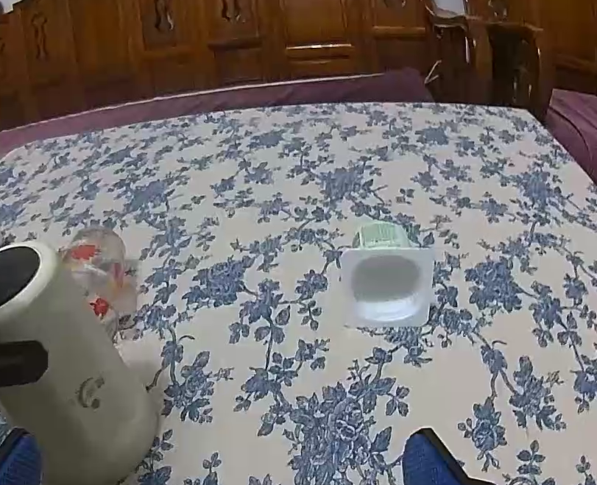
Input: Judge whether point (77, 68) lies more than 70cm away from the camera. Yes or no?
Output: Yes.
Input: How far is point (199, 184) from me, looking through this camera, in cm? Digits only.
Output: 52.9
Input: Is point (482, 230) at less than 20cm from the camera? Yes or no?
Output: No.
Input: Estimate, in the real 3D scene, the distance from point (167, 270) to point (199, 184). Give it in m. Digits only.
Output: 0.166
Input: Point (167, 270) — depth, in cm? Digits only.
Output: 39.2
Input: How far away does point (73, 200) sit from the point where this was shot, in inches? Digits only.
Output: 21.2
